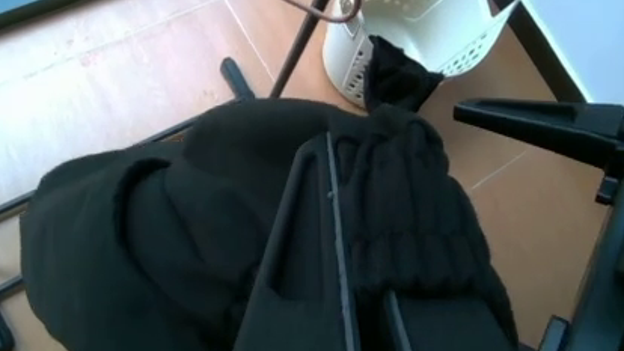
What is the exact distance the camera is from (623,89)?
143.4 cm

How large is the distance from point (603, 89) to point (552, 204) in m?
0.379

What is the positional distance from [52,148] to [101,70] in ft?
0.764

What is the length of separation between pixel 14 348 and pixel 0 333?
0.047 metres

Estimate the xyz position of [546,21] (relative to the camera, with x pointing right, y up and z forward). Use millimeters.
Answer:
(736, 484, 1540)

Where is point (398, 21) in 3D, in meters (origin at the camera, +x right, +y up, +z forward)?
(0.260, 0.462, 1.476)

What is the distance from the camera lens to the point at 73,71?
4.015ft

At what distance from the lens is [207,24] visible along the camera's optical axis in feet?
4.412

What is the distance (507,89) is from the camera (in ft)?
5.191

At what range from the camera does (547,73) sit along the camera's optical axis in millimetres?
1612

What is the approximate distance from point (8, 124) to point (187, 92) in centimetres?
42.7

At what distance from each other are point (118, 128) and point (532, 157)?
121.5 centimetres

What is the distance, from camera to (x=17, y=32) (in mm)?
1210

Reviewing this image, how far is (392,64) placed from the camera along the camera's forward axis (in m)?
1.085

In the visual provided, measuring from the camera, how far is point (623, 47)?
1365 mm

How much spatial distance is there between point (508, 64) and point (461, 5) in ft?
1.277

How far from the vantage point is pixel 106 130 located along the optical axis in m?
1.211

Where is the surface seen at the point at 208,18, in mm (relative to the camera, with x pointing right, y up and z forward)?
(-284, 432, 1351)
